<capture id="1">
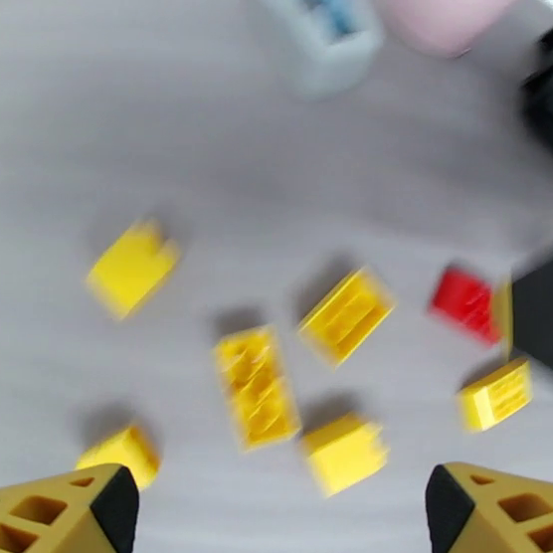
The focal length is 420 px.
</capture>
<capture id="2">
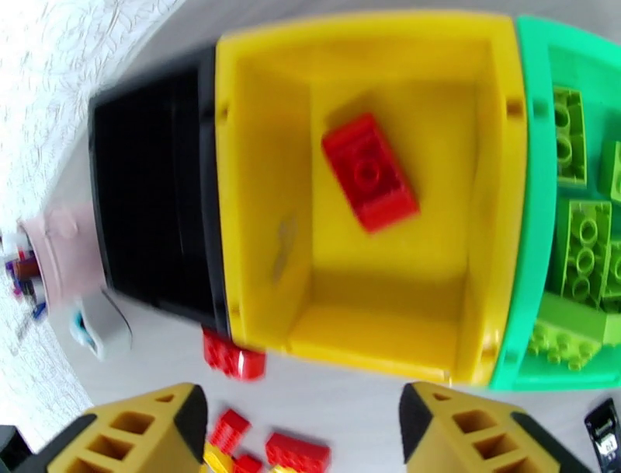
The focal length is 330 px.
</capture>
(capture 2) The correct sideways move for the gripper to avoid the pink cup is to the right.
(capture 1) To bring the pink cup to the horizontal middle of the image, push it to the left.
